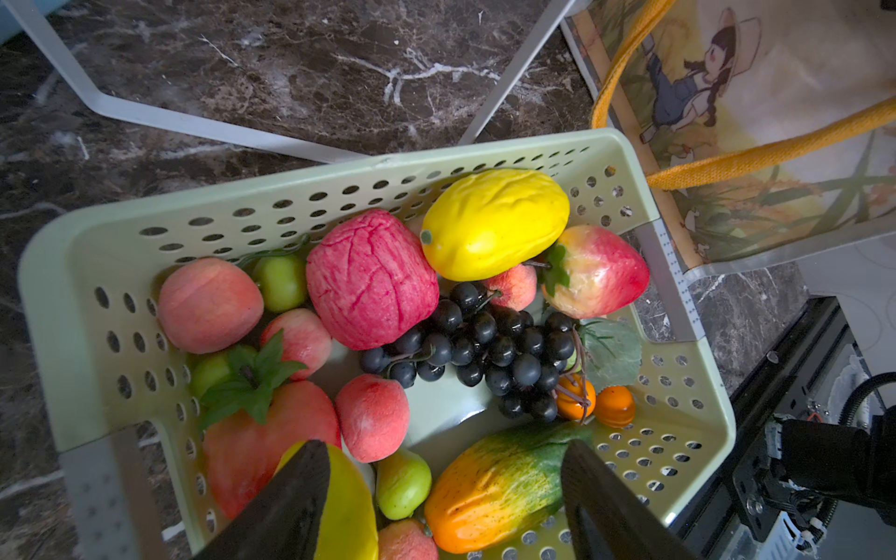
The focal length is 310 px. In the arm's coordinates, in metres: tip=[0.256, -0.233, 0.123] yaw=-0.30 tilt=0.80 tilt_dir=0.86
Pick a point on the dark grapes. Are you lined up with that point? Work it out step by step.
Dark grapes: at (484, 345)
Spot straight below the gripper: (386, 423)
Gap right in the picture ≈ 0.063 m
Gap up in the picture ≈ 0.038 m
Picture right, in the arm's axes = (cos(yaw), sin(yaw)) = (cos(-0.30), sin(-0.30)) = (0.955, -0.296)
Picture up, in the arm's axes = (-sin(yaw), cos(yaw)) = (0.296, 0.955)
Move = gap right · picture right + gap up · picture up = 0.063 · (0.955, -0.296) + 0.038 · (0.296, 0.955) = (0.071, 0.018) m
New position = tip + move = (0.256, -0.233) + (0.071, 0.018) = (0.327, -0.215) m
Distance to move = √(0.071² + 0.018²) = 0.073 m
Lined up (within 0.02 m)? 0.073 ≥ 0.02, so no
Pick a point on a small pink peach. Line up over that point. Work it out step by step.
Small pink peach: at (372, 417)
Spot straight below the gripper: (386, 423)
Gap right in the picture ≈ -0.007 m
Gap up in the picture ≈ 0.003 m
Picture right, in the arm's axes = (cos(yaw), sin(yaw)) = (cos(-0.30), sin(-0.30)) = (0.955, -0.296)
Picture up, in the arm's axes = (-sin(yaw), cos(yaw)) = (0.296, 0.955)
Move = gap right · picture right + gap up · picture up = -0.007 · (0.955, -0.296) + 0.003 · (0.296, 0.955) = (-0.006, 0.005) m
New position = tip + move = (0.256, -0.233) + (-0.006, 0.005) = (0.250, -0.228) m
Distance to move = √((-0.006)² + 0.005²) = 0.008 m
Lined up before the move (within 0.02 m)? 0.008 < 0.02, so yes
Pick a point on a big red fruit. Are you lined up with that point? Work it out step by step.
Big red fruit: at (371, 278)
Spot straight below the gripper: (386, 423)
Gap right in the picture ≈ -0.015 m
Gap up in the picture ≈ 0.063 m
Picture right, in the arm's axes = (cos(yaw), sin(yaw)) = (cos(-0.30), sin(-0.30)) = (0.955, -0.296)
Picture up, in the arm's axes = (-sin(yaw), cos(yaw)) = (0.296, 0.955)
Move = gap right · picture right + gap up · picture up = -0.015 · (0.955, -0.296) + 0.063 · (0.296, 0.955) = (0.004, 0.065) m
New position = tip + move = (0.256, -0.233) + (0.004, 0.065) = (0.260, -0.168) m
Distance to move = √(0.004² + 0.065²) = 0.065 m
Lined up (within 0.02 m)? 0.065 ≥ 0.02, so no
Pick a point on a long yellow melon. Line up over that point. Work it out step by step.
Long yellow melon: at (495, 223)
Spot straight below the gripper: (386, 423)
Gap right in the picture ≈ 0.034 m
Gap up in the picture ≈ 0.085 m
Picture right, in the arm's axes = (cos(yaw), sin(yaw)) = (cos(-0.30), sin(-0.30)) = (0.955, -0.296)
Picture up, in the arm's axes = (-sin(yaw), cos(yaw)) = (0.296, 0.955)
Move = gap right · picture right + gap up · picture up = 0.034 · (0.955, -0.296) + 0.085 · (0.296, 0.955) = (0.058, 0.071) m
New position = tip + move = (0.256, -0.233) + (0.058, 0.071) = (0.314, -0.162) m
Distance to move = √(0.058² + 0.071²) = 0.092 m
Lined up before the move (within 0.02 m)? 0.092 ≥ 0.02, so no
